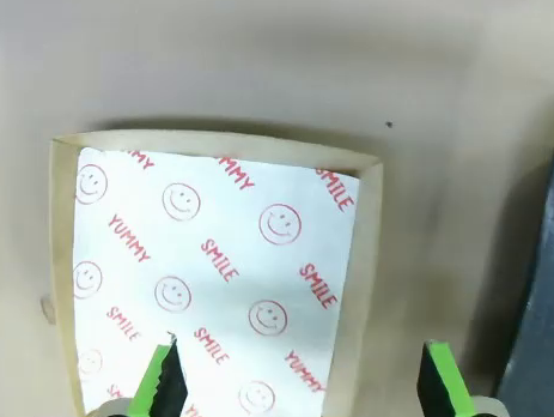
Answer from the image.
i need the depth for the point at column 42, row 328
No need to be exact.
Answer:
216 millimeters
What is the distance between the camera and the point at column 479, row 139? No need to be exact.
Answer:
164 millimeters
Could you estimate how far the empty carton at column 214, row 285 is from the camera? No need to be exact.
Answer:
189 millimeters
Camera-to-point at column 353, row 173 range? No need to be exact.
Answer:
171 millimeters
If I'm looking through this camera, how far away is the point at column 255, row 219? No need to be exact.
Answer:
180 millimeters
How far off is the point at column 99, row 80 from whoever took this picture? No need to be exact.
Answer:
185 millimeters
